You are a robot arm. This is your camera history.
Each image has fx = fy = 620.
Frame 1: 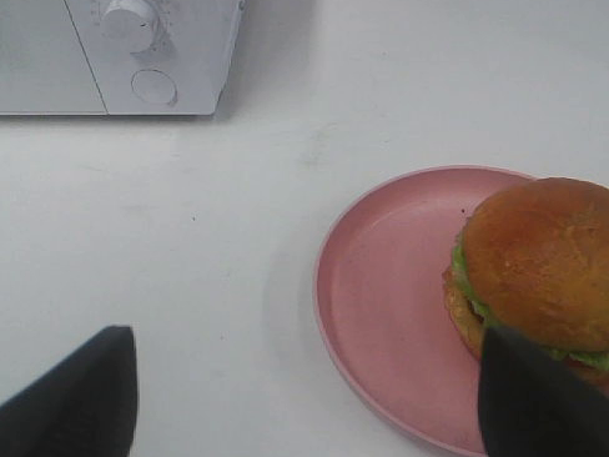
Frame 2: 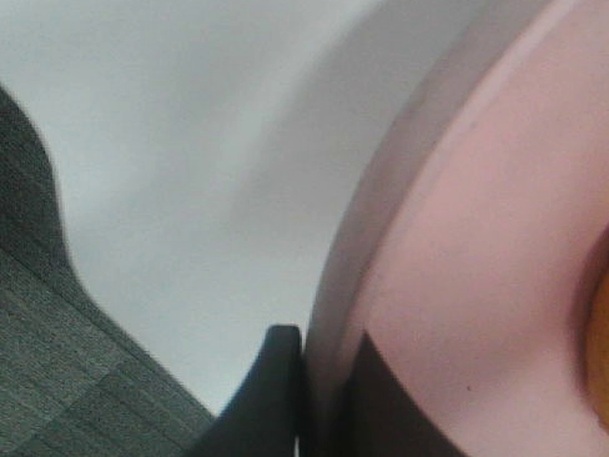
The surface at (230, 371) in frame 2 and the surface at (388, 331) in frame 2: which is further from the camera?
My answer is the surface at (230, 371) in frame 2.
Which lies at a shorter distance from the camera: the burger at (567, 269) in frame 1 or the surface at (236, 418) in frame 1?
the burger at (567, 269) in frame 1
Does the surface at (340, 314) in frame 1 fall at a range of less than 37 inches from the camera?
Yes
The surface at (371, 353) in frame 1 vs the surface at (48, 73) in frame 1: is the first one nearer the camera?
Yes
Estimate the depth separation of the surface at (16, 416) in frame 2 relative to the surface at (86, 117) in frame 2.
That's about 36 inches.
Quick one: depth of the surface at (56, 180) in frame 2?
About 7 inches from the camera.
